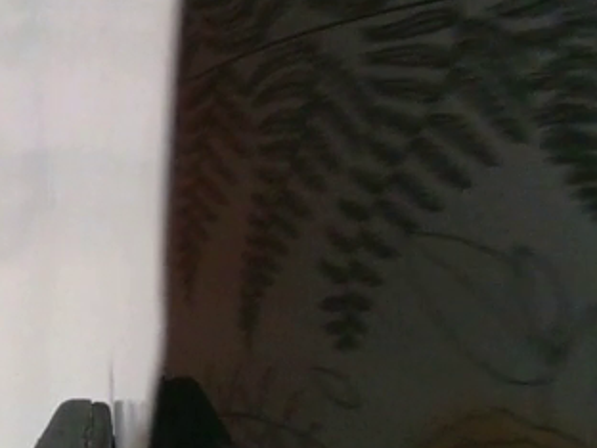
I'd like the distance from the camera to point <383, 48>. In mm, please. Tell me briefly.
Its depth is about 122 mm.

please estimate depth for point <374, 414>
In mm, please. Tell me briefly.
Depth: 129 mm.

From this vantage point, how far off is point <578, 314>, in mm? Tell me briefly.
Close to 106 mm.

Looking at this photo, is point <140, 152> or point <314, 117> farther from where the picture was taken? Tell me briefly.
Point <140, 152> sits farther back.

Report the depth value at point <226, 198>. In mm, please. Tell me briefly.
That's 150 mm.

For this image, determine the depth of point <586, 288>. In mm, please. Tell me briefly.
Close to 105 mm.

